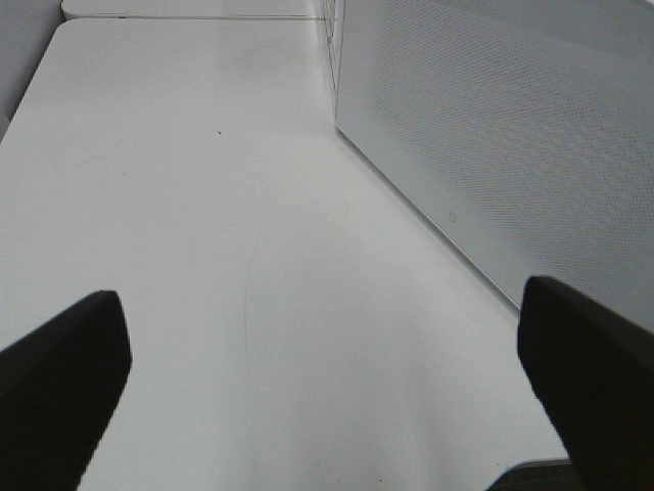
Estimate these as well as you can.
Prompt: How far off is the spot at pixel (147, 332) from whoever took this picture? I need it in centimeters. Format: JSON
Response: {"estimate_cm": 38.9}

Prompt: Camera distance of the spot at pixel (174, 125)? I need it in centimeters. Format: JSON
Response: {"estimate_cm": 54.3}

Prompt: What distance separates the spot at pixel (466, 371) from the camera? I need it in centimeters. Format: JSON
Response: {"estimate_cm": 38.2}

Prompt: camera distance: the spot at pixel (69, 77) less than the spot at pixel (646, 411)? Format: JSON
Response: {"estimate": false}

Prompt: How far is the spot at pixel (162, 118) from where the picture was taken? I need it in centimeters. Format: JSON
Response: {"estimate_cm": 54.9}

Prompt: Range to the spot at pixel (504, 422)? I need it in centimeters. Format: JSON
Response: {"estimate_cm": 35.9}

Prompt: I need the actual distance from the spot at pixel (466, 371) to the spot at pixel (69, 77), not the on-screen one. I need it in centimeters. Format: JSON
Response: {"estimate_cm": 52.9}

